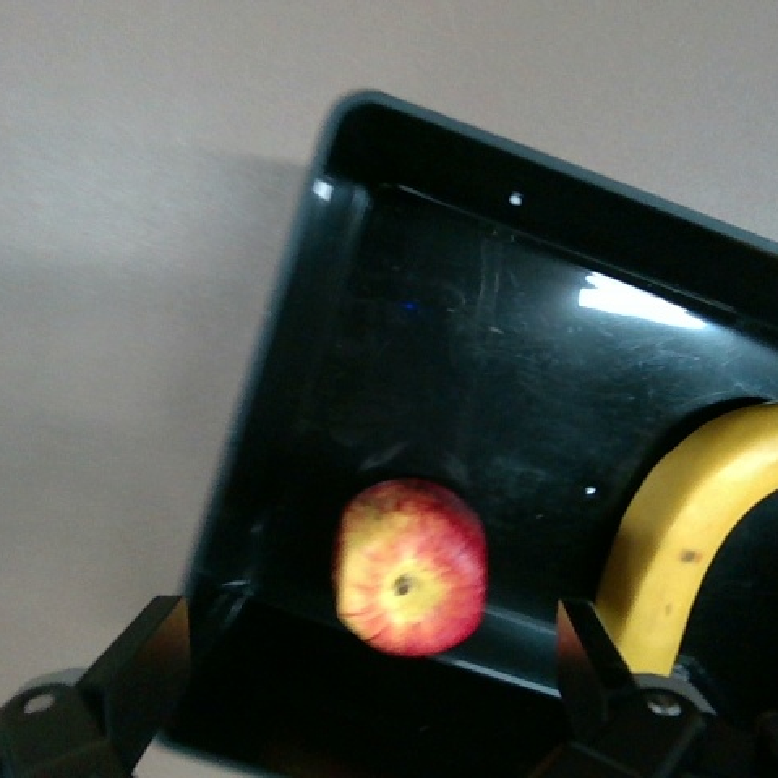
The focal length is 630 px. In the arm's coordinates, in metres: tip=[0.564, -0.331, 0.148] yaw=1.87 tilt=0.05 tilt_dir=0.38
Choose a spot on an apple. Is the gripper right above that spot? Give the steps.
Apple: at (410, 564)
Spot straight below the gripper: (386, 515)
Gap right in the picture ≈ 0.009 m
Gap up in the picture ≈ -0.018 m
Picture right, in the arm's axes = (cos(yaw), sin(yaw)) = (cos(1.87), sin(1.87)) = (-0.295, 0.956)
Picture up, in the arm's axes = (-sin(yaw), cos(yaw)) = (-0.956, -0.295)
Move = gap right × picture right + gap up × picture up = 0.009 × (-0.295, 0.956) + (-0.018) × (-0.956, -0.295) = (0.015, 0.014) m
New position = tip + move = (0.564, -0.331) + (0.015, 0.014) = (0.579, -0.317) m
Distance to move = √(0.015² + 0.014²) = 0.021 m
Lined up (within 0.02 m)? 0.021 ≥ 0.02, so no
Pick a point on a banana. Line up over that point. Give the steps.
Banana: at (699, 517)
Spot straight below the gripper: (386, 515)
Gap right in the picture ≈ 0.137 m
Gap up in the picture ≈ -0.010 m
Picture right, in the arm's axes = (cos(yaw), sin(yaw)) = (cos(1.87), sin(1.87)) = (-0.295, 0.956)
Picture up, in the arm's axes = (-sin(yaw), cos(yaw)) = (-0.956, -0.295)
Move = gap right × picture right + gap up × picture up = 0.137 × (-0.295, 0.956) + (-0.010) × (-0.956, -0.295) = (-0.031, 0.134) m
New position = tip + move = (0.564, -0.331) + (-0.031, 0.134) = (0.533, -0.197) m
Distance to move = √((-0.031)² + 0.134²) = 0.138 m
Lined up before the move (within 0.02 m)? 0.138 ≥ 0.02, so no
